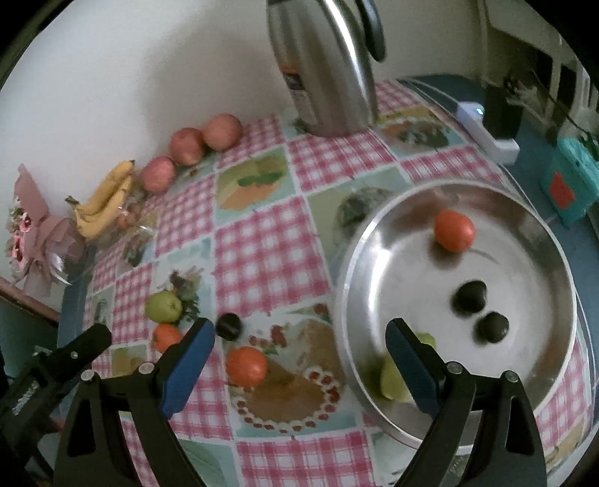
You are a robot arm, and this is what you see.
Operator: Which object lies further away from the lens, the spot at pixel (228, 279) or the spot at pixel (220, 140)?
Robot: That's the spot at pixel (220, 140).
Operator: Identify whichever of the spot at pixel (385, 412) and the spot at pixel (273, 178) lies farther from the camera.
Robot: The more distant is the spot at pixel (273, 178).
Operator: Of the two, the spot at pixel (268, 236) and the spot at pixel (251, 141), which is closest to the camera?
Robot: The spot at pixel (268, 236) is in front.
Operator: Tell me how far into the scene the spot at pixel (207, 348) sits, measured from the camera.
Robot: It's roughly 9.7 cm from the lens.
